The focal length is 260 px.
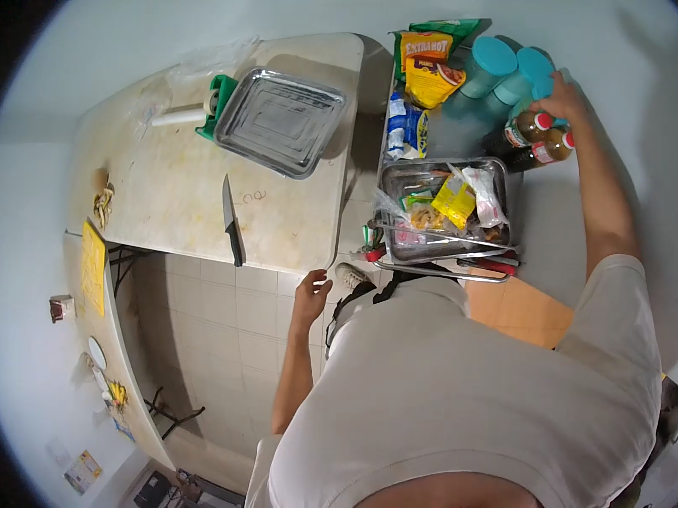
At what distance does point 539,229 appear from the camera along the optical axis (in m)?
0.543

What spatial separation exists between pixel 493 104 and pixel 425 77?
281mm

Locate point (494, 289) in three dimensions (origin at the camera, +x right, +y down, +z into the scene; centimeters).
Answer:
(92.8, 20.8, 135.2)

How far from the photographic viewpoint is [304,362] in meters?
0.493

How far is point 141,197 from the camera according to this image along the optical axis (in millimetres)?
790

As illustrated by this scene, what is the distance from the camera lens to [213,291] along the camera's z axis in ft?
5.419

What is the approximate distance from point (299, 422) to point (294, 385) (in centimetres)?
24.2

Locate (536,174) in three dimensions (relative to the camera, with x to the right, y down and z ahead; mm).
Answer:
(550, -236, 559)

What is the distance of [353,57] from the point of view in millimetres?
590

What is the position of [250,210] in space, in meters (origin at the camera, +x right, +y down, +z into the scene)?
(-0.263, -0.129, 0.736)

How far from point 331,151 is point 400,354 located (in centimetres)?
54.0

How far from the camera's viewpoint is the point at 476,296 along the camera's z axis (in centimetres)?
138.0

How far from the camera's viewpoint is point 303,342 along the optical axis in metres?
0.505

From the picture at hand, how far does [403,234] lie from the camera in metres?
0.655

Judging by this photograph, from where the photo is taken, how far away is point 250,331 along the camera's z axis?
1687 millimetres

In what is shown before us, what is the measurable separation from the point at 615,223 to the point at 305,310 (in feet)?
1.838

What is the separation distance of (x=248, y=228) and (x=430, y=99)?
618mm
